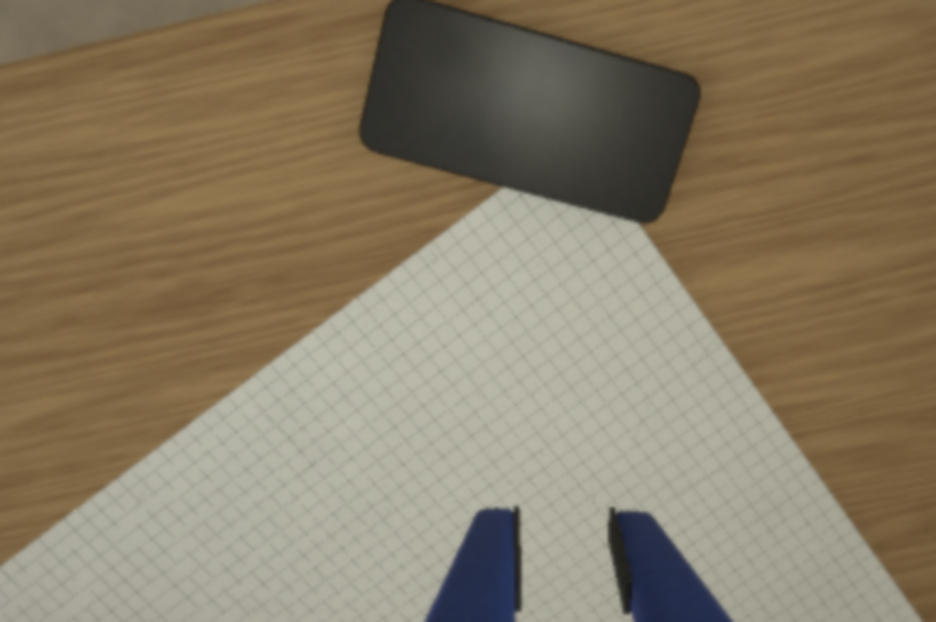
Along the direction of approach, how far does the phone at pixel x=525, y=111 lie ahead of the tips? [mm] approximately 300 mm
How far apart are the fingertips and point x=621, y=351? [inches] approximately 12.7 in
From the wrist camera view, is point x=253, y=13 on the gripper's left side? yes
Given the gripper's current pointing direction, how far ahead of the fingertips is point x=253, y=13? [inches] approximately 12.1 in
